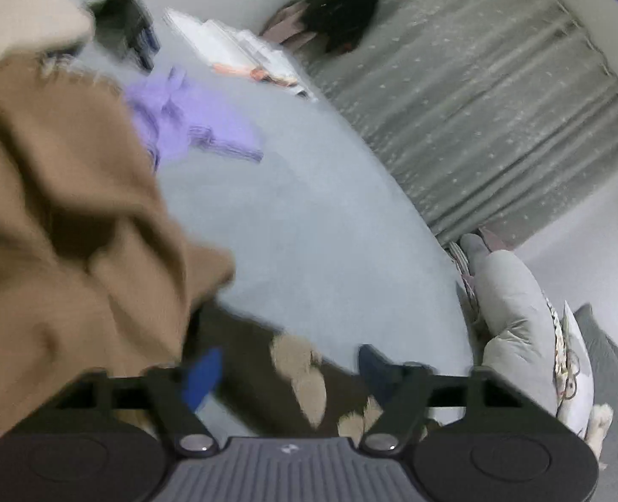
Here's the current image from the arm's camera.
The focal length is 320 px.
How far does the spot at (389, 265) lie from the point of view of this shot in cm?
Answer:
I'd say 67.8 centimeters.
How far does the spot at (142, 330) lie from the point of view of this shot in cm?
Answer:
I'd say 16.2 centimeters.
How far does the spot at (205, 256) lie from the point of view of this shot in cm?
Answer:
I'd say 22.9 centimeters.
How far does the spot at (106, 198) lie from the point of view of this shot in cm?
Answer:
I'd say 15.8 centimeters.
How far does the spot at (190, 258) lie from the point of view of this shot in cm?
Answer:
I'd say 21.5 centimeters.
How far does the spot at (114, 248) lie from the point of view of this shot in cm?
Answer:
I'd say 16.7 centimeters.
